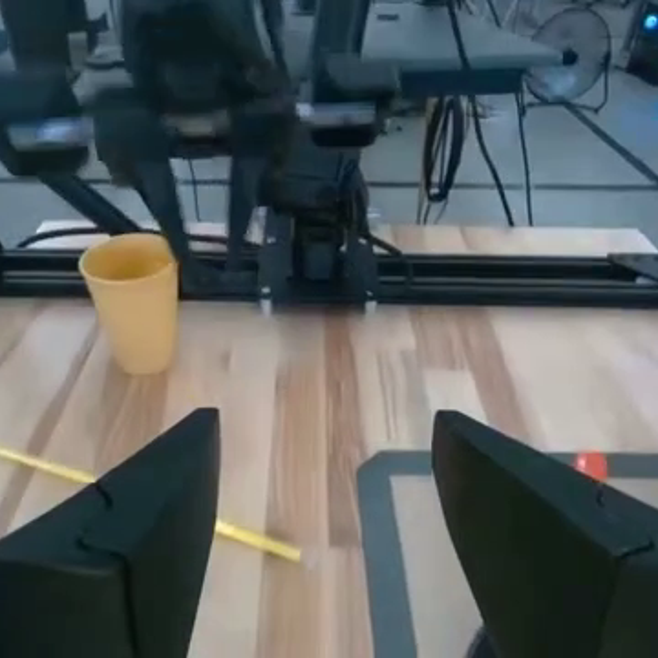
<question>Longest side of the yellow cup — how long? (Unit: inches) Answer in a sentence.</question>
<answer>It's about 4.9 inches long.</answer>
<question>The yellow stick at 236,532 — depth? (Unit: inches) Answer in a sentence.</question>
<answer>That's 15.8 inches.</answer>
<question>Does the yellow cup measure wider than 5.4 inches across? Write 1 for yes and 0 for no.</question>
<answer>0</answer>
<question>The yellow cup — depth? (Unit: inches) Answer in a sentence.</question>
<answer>That's 20.4 inches.</answer>
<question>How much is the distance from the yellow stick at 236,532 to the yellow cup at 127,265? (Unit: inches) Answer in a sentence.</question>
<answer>I'd say 9.8 inches.</answer>
